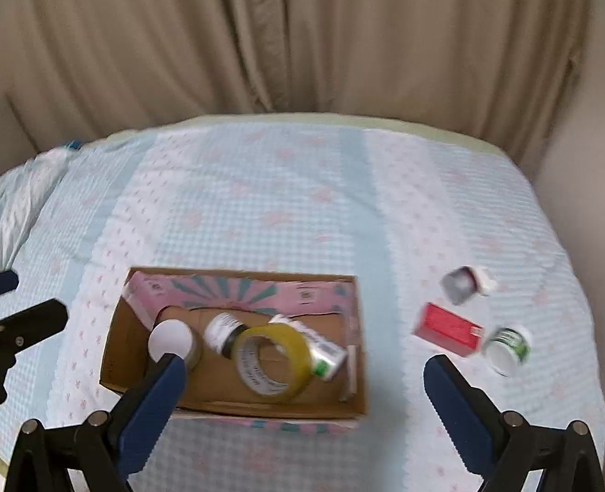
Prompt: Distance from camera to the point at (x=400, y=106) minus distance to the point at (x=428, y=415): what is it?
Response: about 0.433 m

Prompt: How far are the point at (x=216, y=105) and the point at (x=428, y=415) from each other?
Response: about 0.953 m

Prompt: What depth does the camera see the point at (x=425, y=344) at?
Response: about 0.375 m

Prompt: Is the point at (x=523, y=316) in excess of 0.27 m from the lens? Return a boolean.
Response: true

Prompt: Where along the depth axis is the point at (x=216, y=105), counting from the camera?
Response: about 0.797 m

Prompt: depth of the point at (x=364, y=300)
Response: about 0.419 m

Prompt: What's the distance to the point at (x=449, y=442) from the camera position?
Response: about 0.280 m

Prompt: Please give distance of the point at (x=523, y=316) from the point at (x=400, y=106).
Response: about 0.655 m

